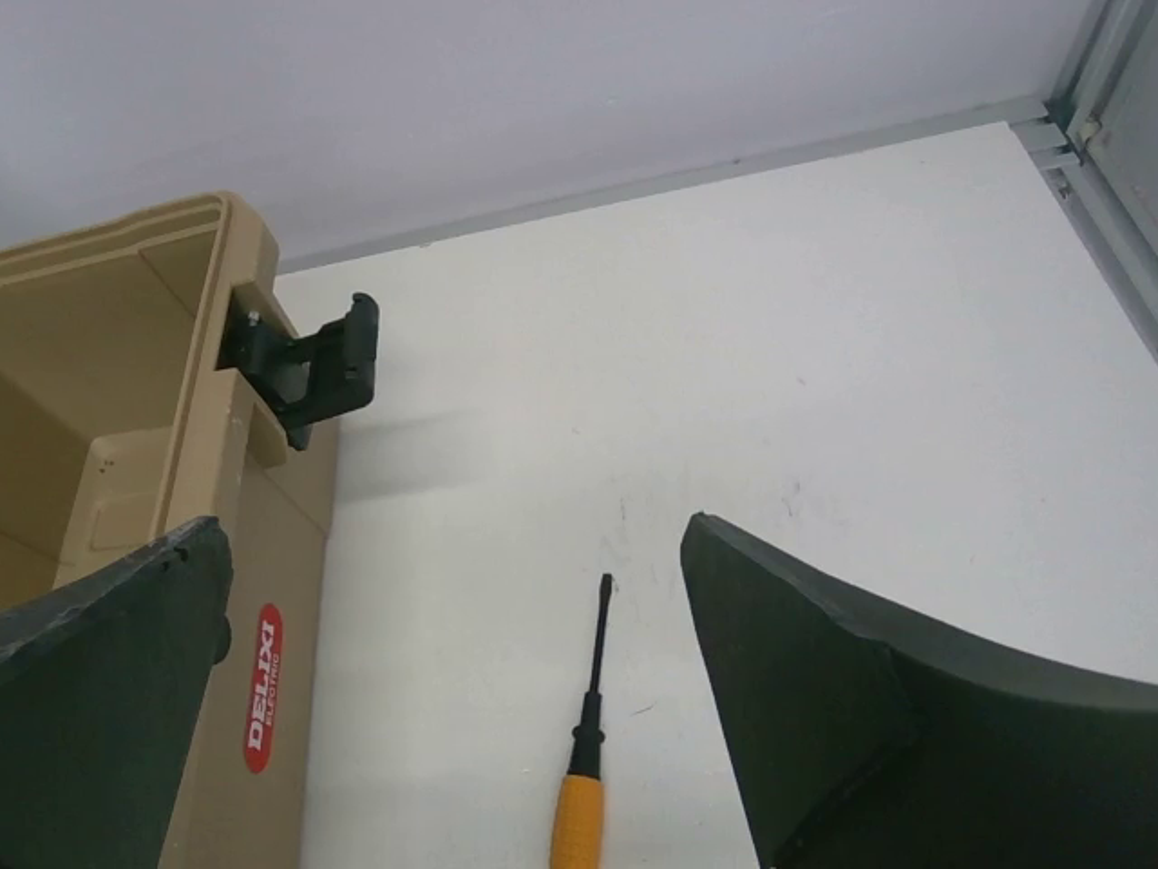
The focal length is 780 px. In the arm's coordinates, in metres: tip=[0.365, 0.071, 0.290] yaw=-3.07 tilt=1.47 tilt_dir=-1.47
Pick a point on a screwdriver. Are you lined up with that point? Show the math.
Screwdriver: pixel (578, 815)
Where the gripper would land if lowered vertically: (622, 778)
Error right in the image: about -0.020 m
Error up in the image: about -0.018 m
Image right, in the arm's axes = (cos(yaw), sin(yaw)) = (cos(-3.07), sin(-3.07)) = (-0.997, -0.072)
Image up, in the arm's axes = (-sin(yaw), cos(yaw)) = (0.072, -0.997)
Move = error right * image right + error up * image up = -0.020 * (-0.997, -0.072) + (-0.018) * (0.072, -0.997) = (0.019, 0.019) m
Goal = tip + move = (0.365, 0.071) + (0.019, 0.019) = (0.384, 0.090) m
Length of the move = sqrt(0.019^2 + 0.019^2) = 0.027 m
Lined up (within 0.02 m)? 0.027 >= 0.02, so no
